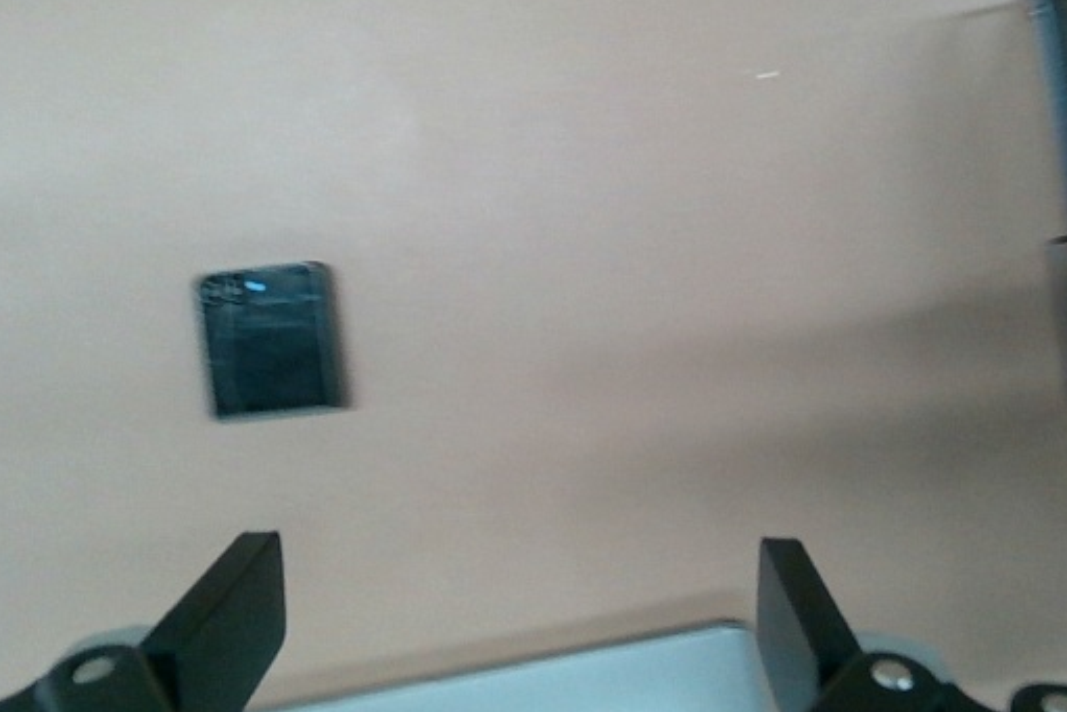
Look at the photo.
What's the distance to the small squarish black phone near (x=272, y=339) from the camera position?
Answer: 17.8 in
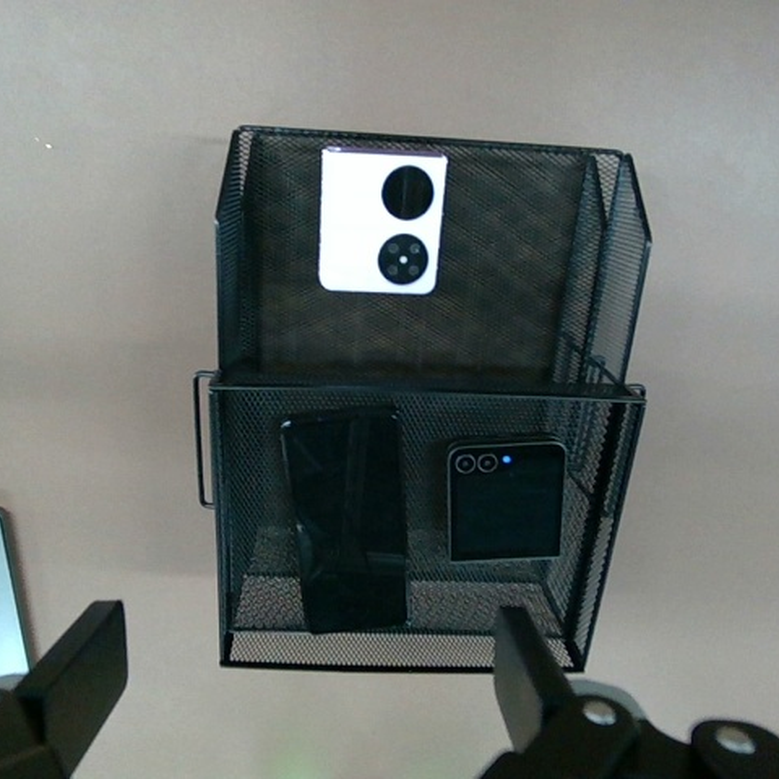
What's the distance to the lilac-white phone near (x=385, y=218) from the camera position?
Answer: 15.0 in
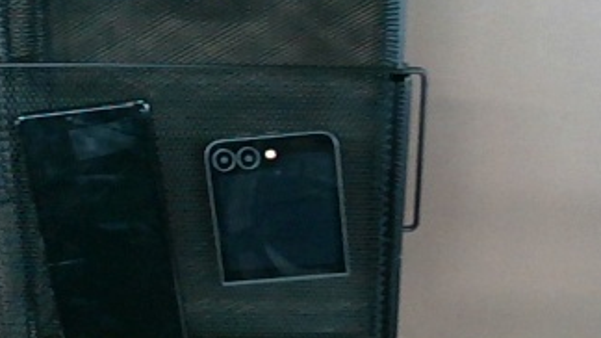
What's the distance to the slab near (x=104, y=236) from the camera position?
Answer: 15.6 in
